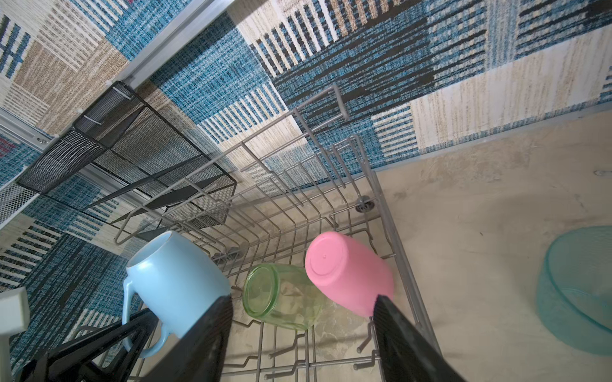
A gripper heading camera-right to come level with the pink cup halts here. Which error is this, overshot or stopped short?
Stopped short

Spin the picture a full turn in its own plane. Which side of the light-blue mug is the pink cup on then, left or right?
Right

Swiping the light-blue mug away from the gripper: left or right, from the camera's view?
Left

